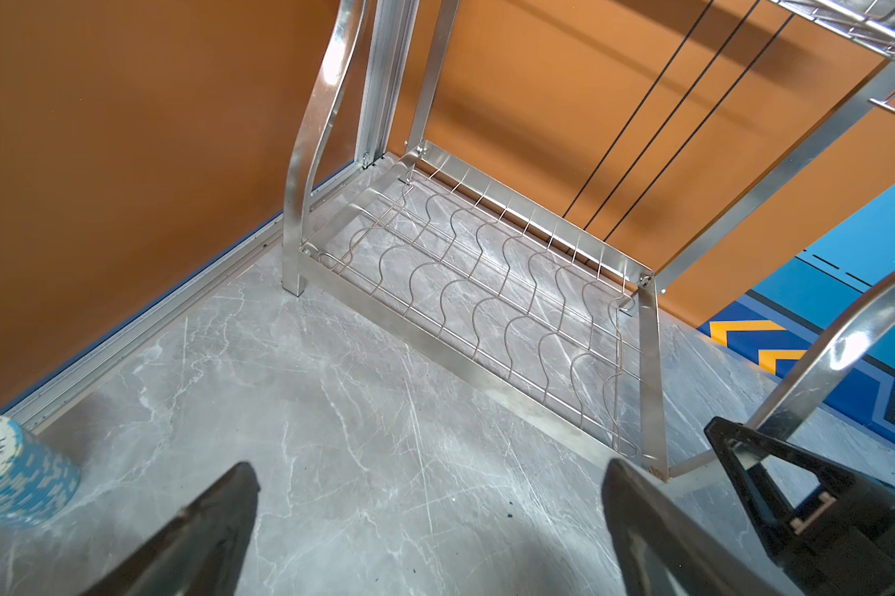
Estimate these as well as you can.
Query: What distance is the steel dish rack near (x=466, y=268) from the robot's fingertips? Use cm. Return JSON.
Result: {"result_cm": 38.8}
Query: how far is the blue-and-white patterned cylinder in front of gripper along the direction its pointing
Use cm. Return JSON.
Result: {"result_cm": 6.0}
